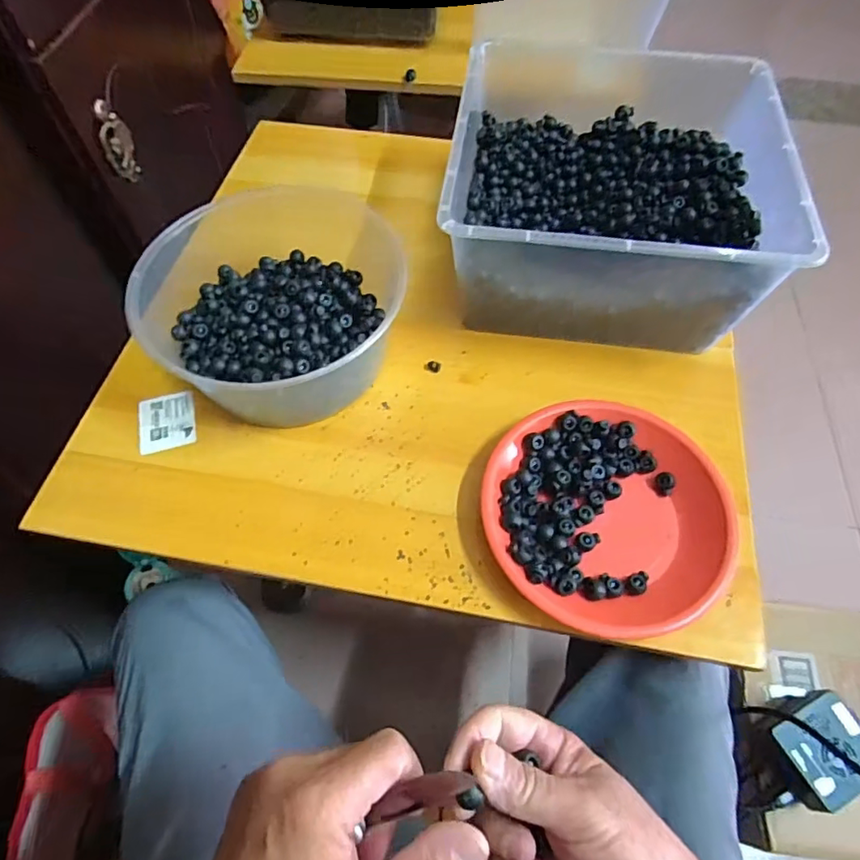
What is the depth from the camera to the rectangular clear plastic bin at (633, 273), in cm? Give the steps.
Edge pixels: (438, 220), (821, 220)
Actual size across the line of sight ≈ 38.6 cm
Size in the image = 821 − 438 = 383 px
Focal length ≈ 550 px
Depth = focal length × actual size / size in the image = 550 × 38.6 / 383 = 55.4 cm
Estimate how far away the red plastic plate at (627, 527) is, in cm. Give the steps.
Edge pixels: (480, 521), (737, 521)
Actual size across the line of sight ≈ 21.3 cm
Size in the image = 737 − 480 = 257 px
Depth = focal length × actual size / size in the image = 550 × 21.3 / 257 = 45.6 cm
